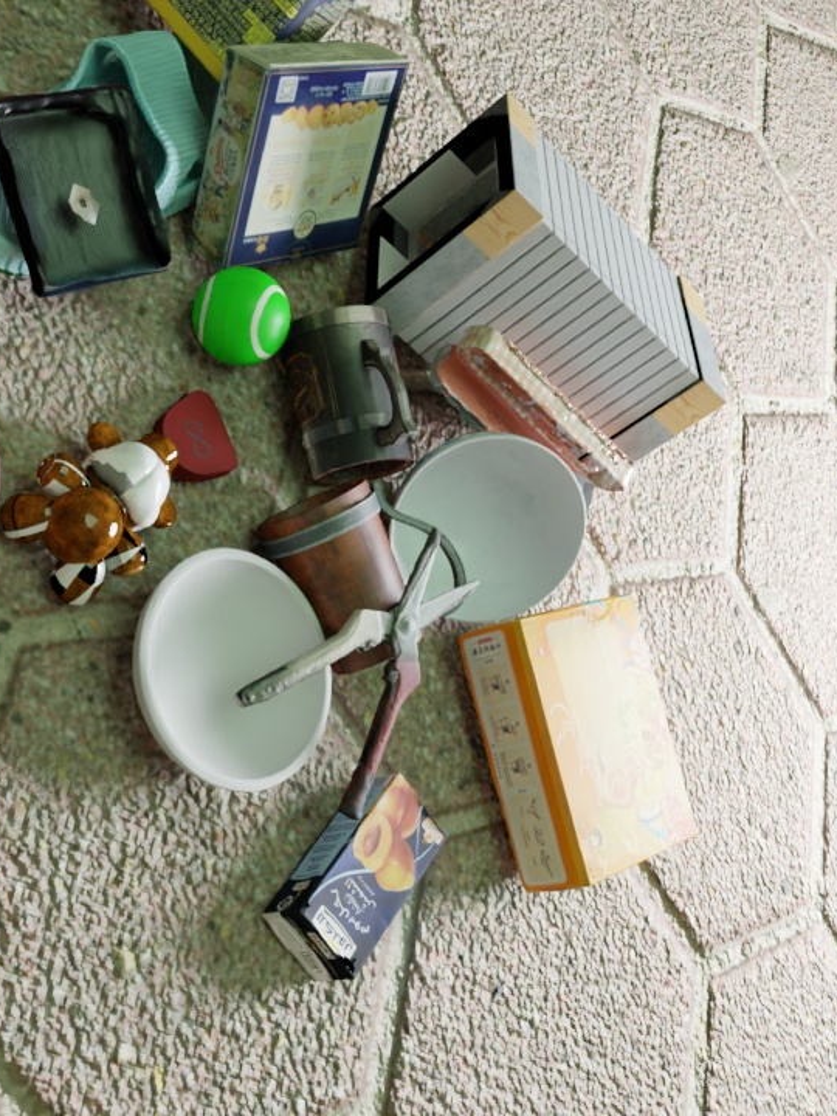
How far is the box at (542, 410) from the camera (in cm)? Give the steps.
Endpoints: (461, 335), (622, 490)
Physical size ≈ 16.5 cm
Size in pixels = √((622 - 461)² + (490 - 335)²) = 223 px
Focal length ≈ 1420 px
Depth = focal length × physical size / size in pixels = 1420 × 16.5 / 223 = 105.1 cm
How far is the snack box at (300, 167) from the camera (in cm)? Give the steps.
Endpoints: (300, 42), (300, 257)
Physical size ≈ 14.8 cm
Size in pixels = 257 - 42 = 215 px
Depth = focal length × physical size / size in pixels = 1420 × 14.8 / 215 = 97.7 cm
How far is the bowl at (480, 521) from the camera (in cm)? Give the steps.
Endpoints: (390, 527), (585, 527)
Physical size ≈ 14.3 cm
Size in pixels = 585 - 390 = 195 px
Depth = focal length × physical size / size in pixels = 1420 × 14.3 / 195 = 104.1 cm
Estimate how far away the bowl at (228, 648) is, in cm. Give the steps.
Endpoints: (232, 548), (232, 791)
Physical size ≈ 15.1 cm
Size in pixels = 791 - 548 = 243 px
Depth = focal length × physical size / size in pixels = 1420 × 15.1 / 243 = 88.2 cm
